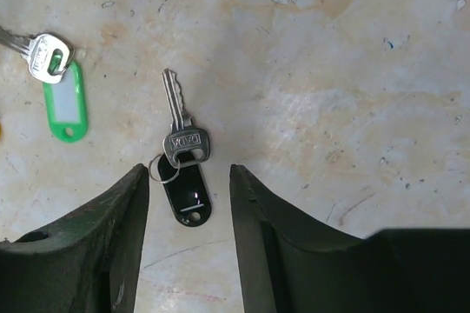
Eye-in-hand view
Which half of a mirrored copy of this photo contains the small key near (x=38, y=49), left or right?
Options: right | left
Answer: right
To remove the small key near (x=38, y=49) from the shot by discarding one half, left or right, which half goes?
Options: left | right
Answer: left
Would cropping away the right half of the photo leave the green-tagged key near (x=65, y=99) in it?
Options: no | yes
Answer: yes
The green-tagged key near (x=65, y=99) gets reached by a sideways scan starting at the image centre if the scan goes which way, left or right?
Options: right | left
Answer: left
